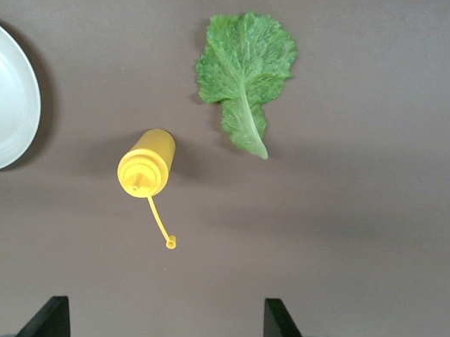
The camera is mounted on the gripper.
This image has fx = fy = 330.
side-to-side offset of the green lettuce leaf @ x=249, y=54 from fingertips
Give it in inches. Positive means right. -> 3.2
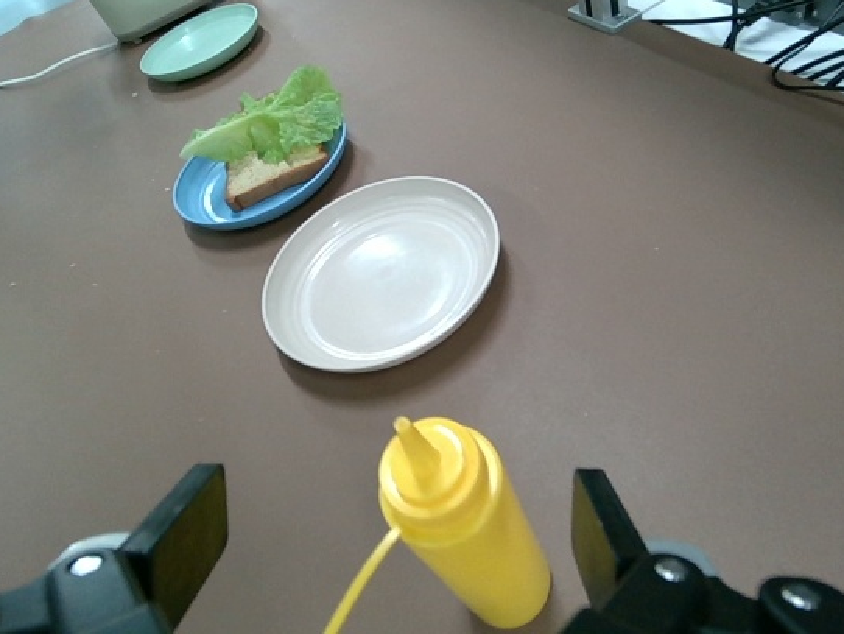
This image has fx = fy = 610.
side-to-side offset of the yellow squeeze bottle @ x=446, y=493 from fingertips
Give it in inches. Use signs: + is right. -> 0.5
